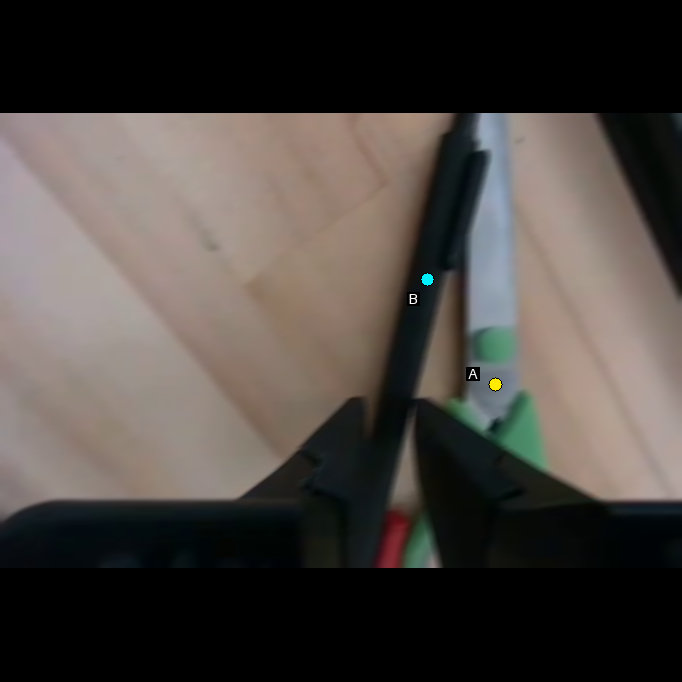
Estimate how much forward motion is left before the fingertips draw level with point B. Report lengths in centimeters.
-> 1.1 cm.
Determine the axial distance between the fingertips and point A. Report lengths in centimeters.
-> 0.9 cm.
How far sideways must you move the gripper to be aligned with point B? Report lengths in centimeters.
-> Right: 0.9 cm.
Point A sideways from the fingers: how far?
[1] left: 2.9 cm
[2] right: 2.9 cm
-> [2]
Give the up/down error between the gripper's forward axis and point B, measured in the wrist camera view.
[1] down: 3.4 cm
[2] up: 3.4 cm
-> [2]
